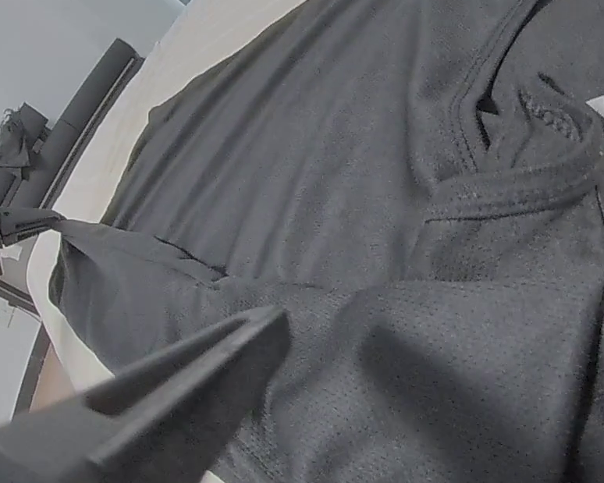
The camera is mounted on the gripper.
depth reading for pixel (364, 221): 17 centimeters
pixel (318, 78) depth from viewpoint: 25 centimeters
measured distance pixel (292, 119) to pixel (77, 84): 261 centimeters
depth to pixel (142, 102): 77 centimeters
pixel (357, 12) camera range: 25 centimeters
